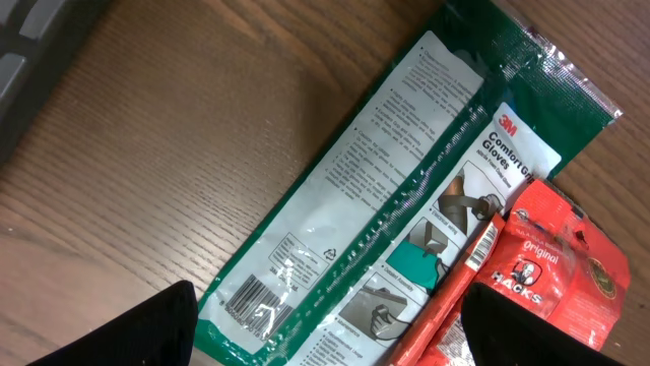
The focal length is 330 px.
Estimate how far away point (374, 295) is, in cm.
21.9
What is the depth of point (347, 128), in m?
0.212
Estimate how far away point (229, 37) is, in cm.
21.1
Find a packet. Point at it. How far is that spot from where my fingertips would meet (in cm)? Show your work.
Where the fingertips would meet: at (324, 300), depth ≈ 9.5 cm
Packet: at (481, 113), depth ≈ 21.5 cm
Forward = object depth - fingertip depth = 21.5 - 9.5 = 12.0 cm
Right of the fingertips ≈ 10.2 cm
Down from the fingertips ≈ -8.0 cm
Total distance = sqrt(forward^2 + right^2 + down^2) = sqrt(12.0^2 + 10.2^2 + (-8.0)^2) = 17.7 cm
